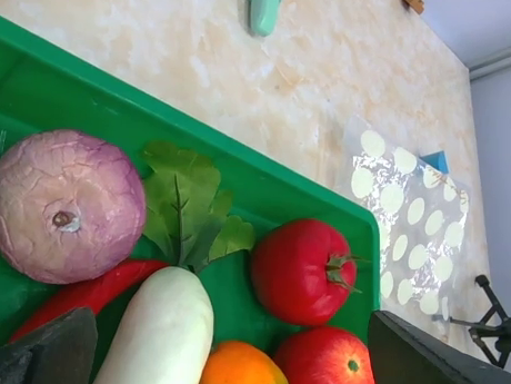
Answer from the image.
If you number the objects in this photo along a horizontal line so that the red tomato @ (303, 268) gets a smaller number than the red chili @ (90, 293), do you start counting from the left or right?
a) left b) right

b) right

If this photo were printed on thin paper and held up to a light, would the red tomato @ (303, 268) look to the left or right of the red chili @ (90, 293) when seen from the back?
a) left b) right

a) left

